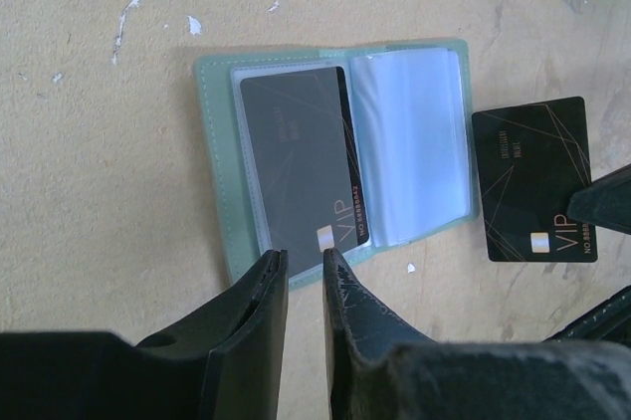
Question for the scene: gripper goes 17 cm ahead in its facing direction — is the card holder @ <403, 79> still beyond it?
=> no
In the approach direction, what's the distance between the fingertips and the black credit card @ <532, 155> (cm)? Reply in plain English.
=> About 7.9 cm.
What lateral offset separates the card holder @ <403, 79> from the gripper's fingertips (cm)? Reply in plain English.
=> It comes to 4.5 cm to the right.
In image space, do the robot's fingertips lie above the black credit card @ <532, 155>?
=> No.
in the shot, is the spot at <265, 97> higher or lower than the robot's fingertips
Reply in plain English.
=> In the shot, the spot at <265, 97> appears higher than the robot's fingertips.
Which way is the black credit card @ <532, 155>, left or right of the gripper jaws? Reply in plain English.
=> Looks like right.
